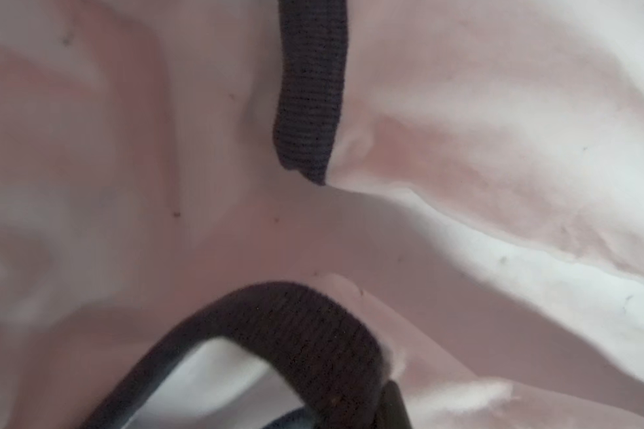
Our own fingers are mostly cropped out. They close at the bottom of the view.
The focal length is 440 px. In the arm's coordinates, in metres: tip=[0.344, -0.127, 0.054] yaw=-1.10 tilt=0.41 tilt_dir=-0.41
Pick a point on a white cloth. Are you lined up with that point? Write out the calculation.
White cloth: at (627, 229)
Where the gripper would land: (310, 308)
Gap right in the picture ≈ 0.115 m
Gap up in the picture ≈ 0.013 m
Picture right, in the arm's axes = (cos(yaw), sin(yaw)) = (cos(-1.10), sin(-1.10)) = (0.454, -0.891)
Picture up, in the arm's axes = (-sin(yaw), cos(yaw)) = (0.891, 0.454)
Move = gap right × picture right + gap up × picture up = 0.115 × (0.454, -0.891) + 0.013 × (0.891, 0.454) = (0.064, -0.097) m
Target = tip + move = (0.344, -0.127) + (0.064, -0.097) = (0.408, -0.224) m
Length of the move = √(0.064² + (-0.097)²) = 0.116 m
Lined up (within 0.02 m)? 0.116 ≥ 0.02, so no
